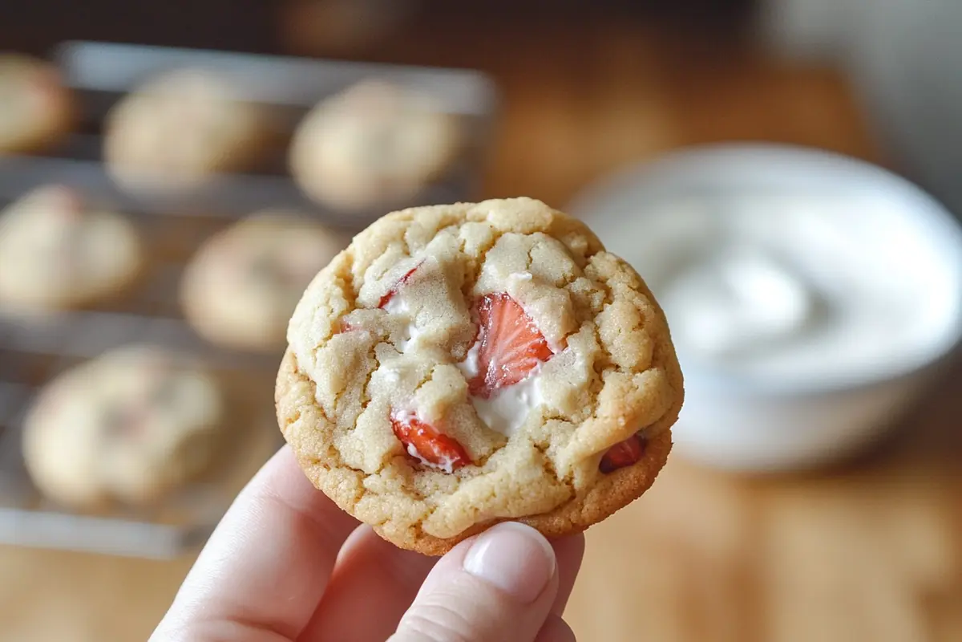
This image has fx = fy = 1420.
Prompt: How wide is the blurred cookie on rack at x=123, y=428, for grasping purposes in cm? Digits only.
Response: 6.4

Prompt: camera to the blurred cookie on rack at x=123, y=428 distance pls
(Unit: cm) Digits only.
Response: 44.1

Prompt: What's the actual width across the cookie at x=477, y=375 in cm? Digits only.
Response: 7.7

Prompt: How wide is the strawberry piece at x=505, y=344 where the fingers would close on it in cm? Digits only.
Response: 1.5

